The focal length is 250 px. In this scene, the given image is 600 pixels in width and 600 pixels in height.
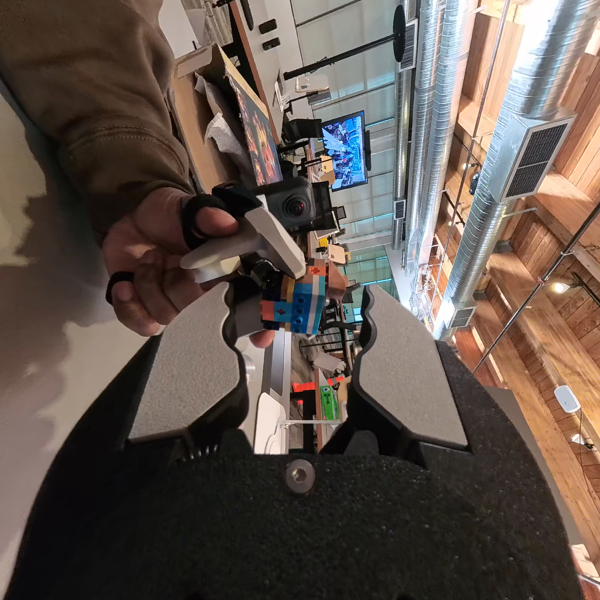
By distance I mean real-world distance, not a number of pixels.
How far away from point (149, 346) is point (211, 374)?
0.03m

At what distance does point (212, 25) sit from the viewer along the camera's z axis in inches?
111.48

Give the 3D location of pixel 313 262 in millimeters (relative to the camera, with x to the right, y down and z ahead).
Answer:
(8, -22, 147)

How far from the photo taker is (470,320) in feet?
14.33

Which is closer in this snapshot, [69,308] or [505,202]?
[69,308]

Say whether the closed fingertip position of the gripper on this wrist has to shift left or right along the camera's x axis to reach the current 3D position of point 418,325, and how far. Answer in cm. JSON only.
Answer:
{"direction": "right", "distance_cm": 4.6}

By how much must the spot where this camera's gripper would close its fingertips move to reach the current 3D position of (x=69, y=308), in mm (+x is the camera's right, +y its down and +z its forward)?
(-180, 15, 53)

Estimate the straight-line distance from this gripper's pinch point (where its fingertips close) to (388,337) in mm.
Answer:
66

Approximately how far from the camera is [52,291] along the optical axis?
0.619 feet

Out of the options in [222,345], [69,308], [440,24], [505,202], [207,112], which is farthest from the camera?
[440,24]

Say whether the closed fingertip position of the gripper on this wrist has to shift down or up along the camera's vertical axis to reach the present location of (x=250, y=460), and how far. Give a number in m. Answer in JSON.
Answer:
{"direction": "down", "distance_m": 0.041}

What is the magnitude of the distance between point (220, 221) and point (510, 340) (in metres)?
5.55

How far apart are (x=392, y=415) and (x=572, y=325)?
4.31 meters

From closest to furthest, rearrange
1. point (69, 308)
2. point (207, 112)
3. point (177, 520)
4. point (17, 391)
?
point (177, 520) → point (17, 391) → point (69, 308) → point (207, 112)

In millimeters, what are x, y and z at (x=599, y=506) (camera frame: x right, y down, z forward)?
(3533, 2433, 2972)

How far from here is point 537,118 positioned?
203.8cm

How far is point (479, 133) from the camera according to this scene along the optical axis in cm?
359.2

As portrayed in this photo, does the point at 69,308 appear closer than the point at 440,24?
Yes

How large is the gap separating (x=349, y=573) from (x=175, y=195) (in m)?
0.21

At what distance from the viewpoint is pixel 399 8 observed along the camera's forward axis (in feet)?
7.69

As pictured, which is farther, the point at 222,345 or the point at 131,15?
the point at 131,15

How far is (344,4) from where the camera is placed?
4151mm

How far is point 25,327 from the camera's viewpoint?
0.557 ft

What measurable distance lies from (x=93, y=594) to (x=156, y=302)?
0.518ft

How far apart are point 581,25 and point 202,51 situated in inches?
106.79

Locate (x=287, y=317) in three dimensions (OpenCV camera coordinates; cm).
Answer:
(-0.7, 1.0, 14.1)

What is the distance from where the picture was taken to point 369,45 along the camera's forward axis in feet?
8.13
